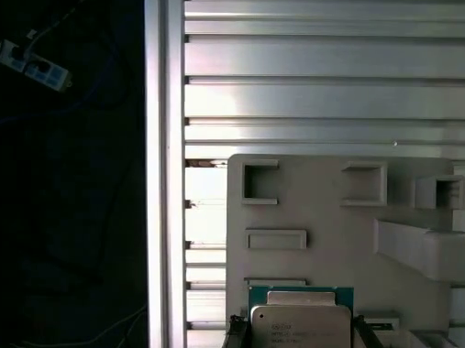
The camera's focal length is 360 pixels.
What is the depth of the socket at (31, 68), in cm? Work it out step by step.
Real span ~ 7.6 cm
Endpoints: (28, 77), (38, 56)
Span in the image = sqrt((38 - 28)**2 + (77 - 56)**2) = 23 px
Distance from the camera = focal length * real span / span in the image = 360 * 7.6 / 23 = 119.0 cm
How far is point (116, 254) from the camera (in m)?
1.18
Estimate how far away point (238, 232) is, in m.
0.34
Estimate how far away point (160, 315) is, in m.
0.35
